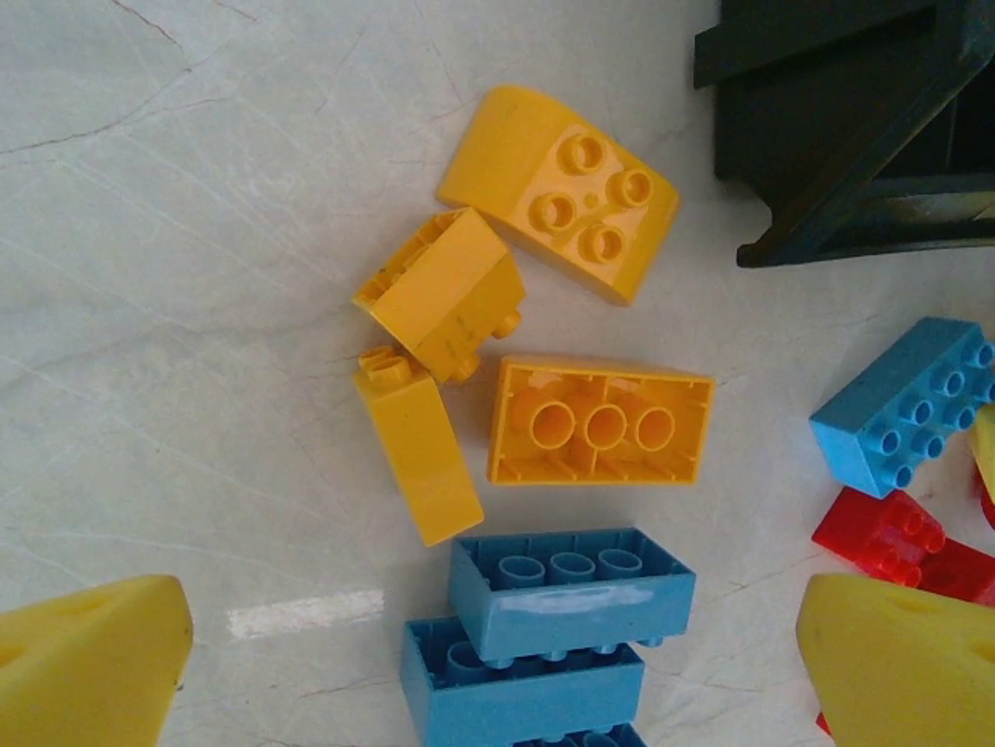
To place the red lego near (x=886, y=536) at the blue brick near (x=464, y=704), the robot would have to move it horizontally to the left in the image.
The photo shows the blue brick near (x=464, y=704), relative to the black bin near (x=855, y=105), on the left.
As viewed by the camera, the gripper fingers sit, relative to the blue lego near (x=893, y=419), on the left.
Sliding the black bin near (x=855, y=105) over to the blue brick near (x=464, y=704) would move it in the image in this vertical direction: down.
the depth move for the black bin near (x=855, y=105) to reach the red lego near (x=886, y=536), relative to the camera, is farther
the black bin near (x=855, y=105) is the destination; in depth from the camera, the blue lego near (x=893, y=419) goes closer
